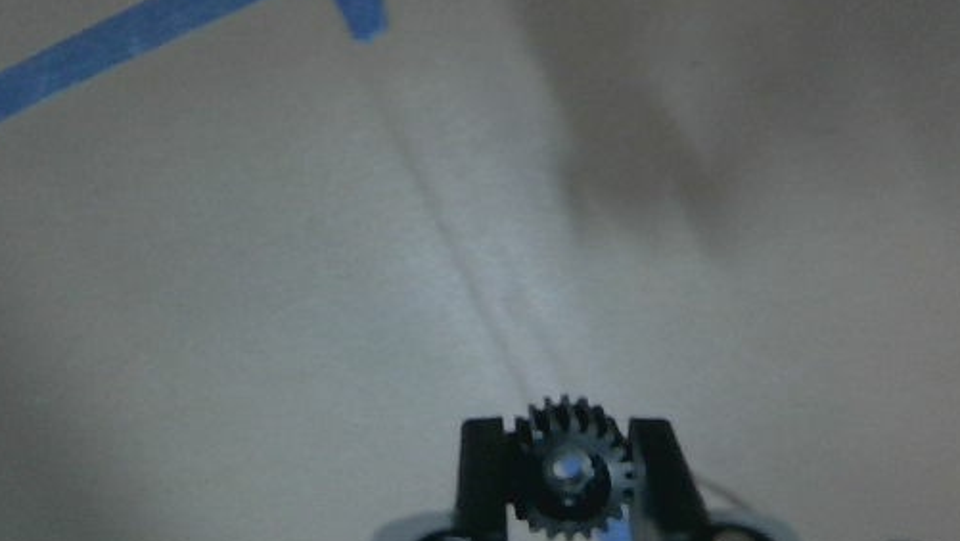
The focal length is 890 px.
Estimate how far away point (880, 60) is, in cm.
17.7
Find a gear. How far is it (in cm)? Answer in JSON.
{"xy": [575, 474], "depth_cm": 13.9}
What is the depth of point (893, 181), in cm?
18.4
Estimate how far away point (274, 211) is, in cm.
20.7
